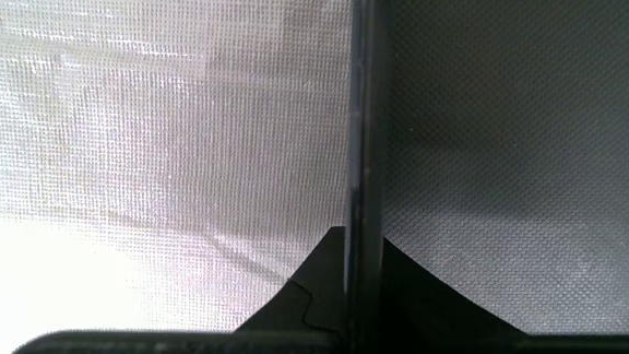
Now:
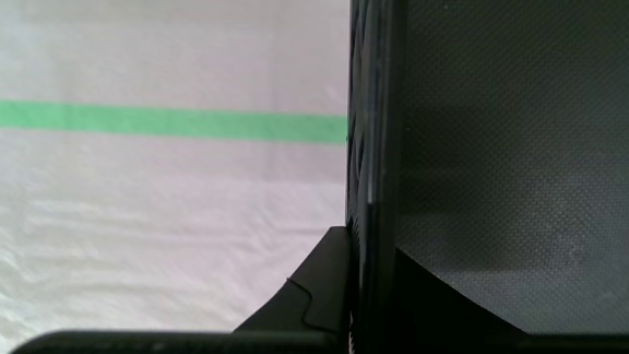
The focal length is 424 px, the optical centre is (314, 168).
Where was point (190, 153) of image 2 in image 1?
out of view
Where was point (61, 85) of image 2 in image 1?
out of view
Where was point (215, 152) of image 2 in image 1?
out of view
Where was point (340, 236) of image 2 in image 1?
on the gripper
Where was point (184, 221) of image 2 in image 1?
out of view
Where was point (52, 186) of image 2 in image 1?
out of view
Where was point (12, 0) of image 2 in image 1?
out of view
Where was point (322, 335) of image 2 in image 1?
on the gripper
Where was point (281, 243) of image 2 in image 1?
out of view
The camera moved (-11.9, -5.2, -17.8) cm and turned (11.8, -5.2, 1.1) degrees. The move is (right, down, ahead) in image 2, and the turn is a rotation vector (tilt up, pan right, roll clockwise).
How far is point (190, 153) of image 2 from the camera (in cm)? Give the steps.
In image 1: out of view, so can't triangulate
Depth by eye: about 29.3 cm
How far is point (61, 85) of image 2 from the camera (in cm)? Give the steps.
In image 1: out of view, so can't triangulate
Depth by eye: about 29.3 cm
